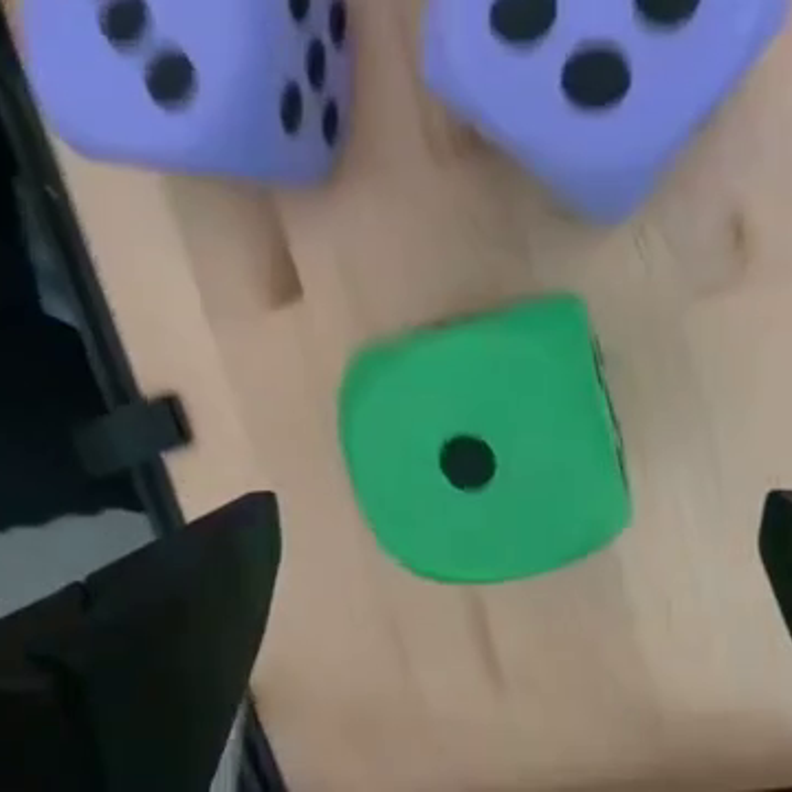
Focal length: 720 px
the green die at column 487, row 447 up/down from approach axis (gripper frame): 1.1 in down.
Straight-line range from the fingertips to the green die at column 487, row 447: 3.8 in.
